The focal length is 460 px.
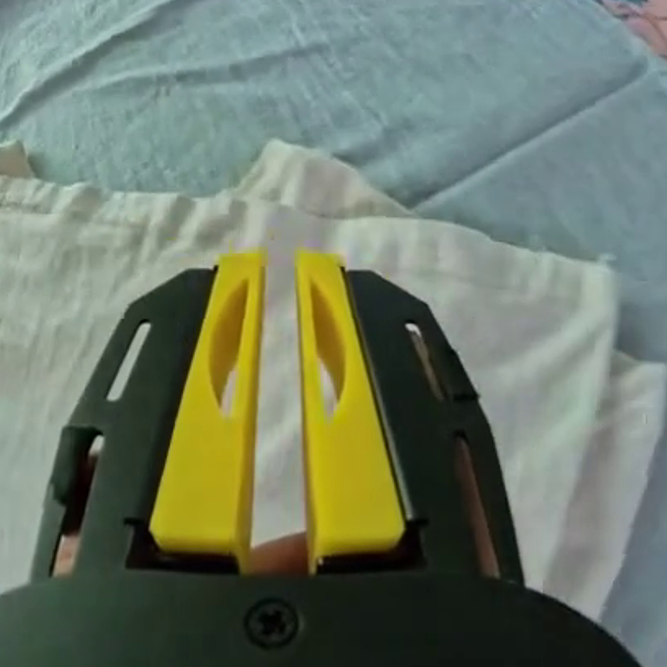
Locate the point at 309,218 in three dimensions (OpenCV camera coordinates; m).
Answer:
(-0.012, -0.061, 0.237)

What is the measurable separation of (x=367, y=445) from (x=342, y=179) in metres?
0.193

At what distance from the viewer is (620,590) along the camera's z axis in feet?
0.587

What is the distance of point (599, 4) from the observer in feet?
0.868

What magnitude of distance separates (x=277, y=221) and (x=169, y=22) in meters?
0.251

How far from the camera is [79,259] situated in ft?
0.856

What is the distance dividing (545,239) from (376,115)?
0.126 metres

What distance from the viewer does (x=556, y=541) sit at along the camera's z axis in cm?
18.1

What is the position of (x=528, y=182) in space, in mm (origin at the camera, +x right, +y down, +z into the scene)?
(111, -81, 235)

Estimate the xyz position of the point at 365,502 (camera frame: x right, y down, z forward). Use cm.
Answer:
(0.5, 2.6, 6.8)

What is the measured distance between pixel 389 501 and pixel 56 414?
0.243 meters

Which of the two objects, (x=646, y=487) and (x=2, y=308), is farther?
(x=2, y=308)

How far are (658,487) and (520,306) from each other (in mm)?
116

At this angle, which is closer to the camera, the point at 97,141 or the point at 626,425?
the point at 626,425

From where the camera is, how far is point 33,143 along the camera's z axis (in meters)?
0.313

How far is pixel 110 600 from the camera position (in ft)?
0.156

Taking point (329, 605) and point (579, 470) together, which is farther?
point (579, 470)

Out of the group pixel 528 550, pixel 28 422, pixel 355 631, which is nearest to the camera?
pixel 355 631

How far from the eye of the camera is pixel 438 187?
0.794ft

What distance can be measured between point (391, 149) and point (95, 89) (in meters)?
0.262

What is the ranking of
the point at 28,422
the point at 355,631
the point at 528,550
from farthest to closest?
1. the point at 28,422
2. the point at 528,550
3. the point at 355,631

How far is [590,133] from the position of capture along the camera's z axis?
235 millimetres

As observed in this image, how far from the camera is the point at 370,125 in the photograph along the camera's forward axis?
26.0cm
